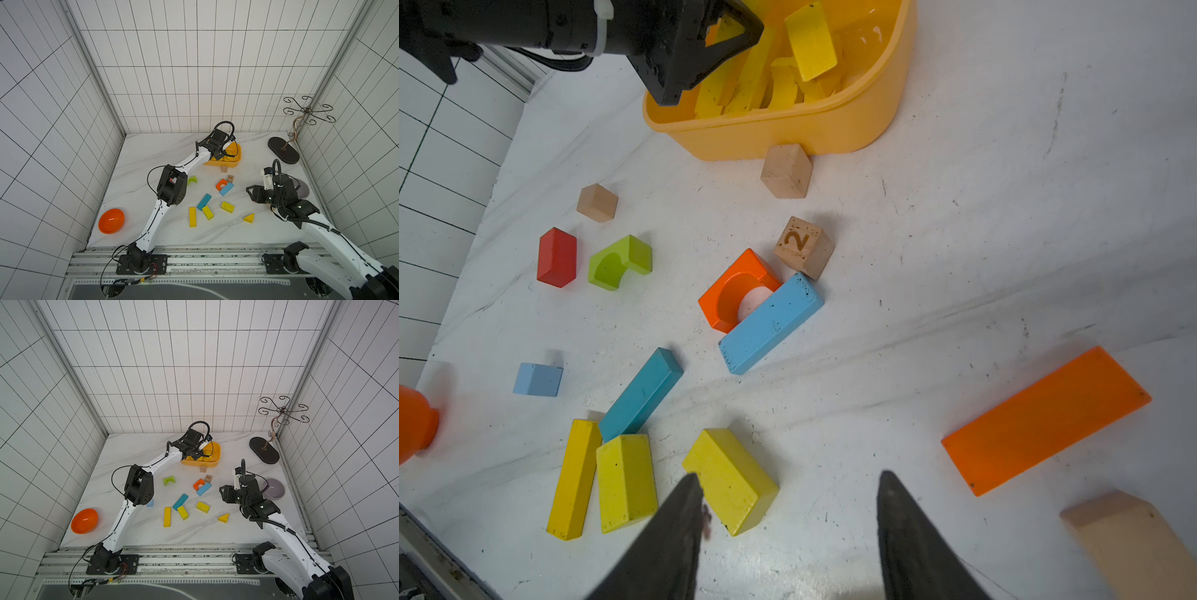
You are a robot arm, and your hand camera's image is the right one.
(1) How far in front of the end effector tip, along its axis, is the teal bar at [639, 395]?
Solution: around 16.3 centimeters
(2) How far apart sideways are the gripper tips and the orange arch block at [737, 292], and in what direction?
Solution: 4.3 centimeters left
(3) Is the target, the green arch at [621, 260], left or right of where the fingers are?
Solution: left
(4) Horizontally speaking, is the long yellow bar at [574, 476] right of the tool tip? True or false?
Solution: false
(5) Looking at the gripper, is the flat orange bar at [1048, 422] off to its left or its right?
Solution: right
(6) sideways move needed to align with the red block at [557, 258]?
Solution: 27.8 centimeters left
